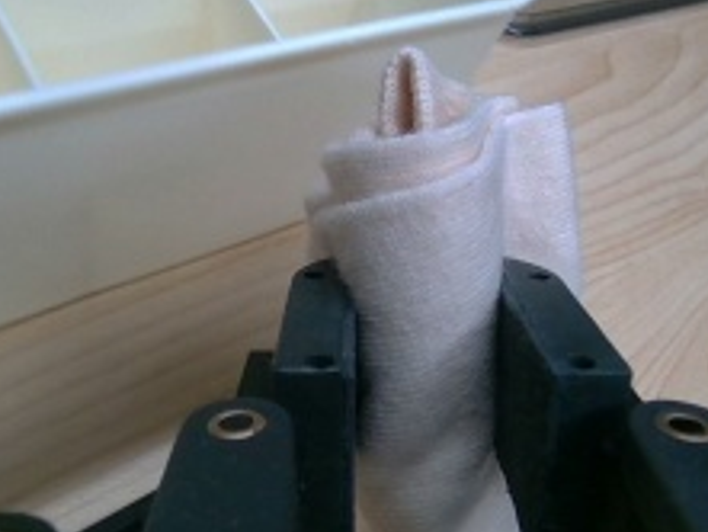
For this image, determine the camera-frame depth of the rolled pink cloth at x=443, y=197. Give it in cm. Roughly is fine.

Approximately 8 cm.

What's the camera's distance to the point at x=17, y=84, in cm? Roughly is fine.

The point at x=17, y=84 sits about 15 cm away.

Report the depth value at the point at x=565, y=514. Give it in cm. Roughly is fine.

It's roughly 7 cm from the lens.

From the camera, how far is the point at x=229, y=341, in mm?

177 mm.

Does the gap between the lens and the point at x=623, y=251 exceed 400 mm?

no

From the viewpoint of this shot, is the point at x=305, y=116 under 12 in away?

yes

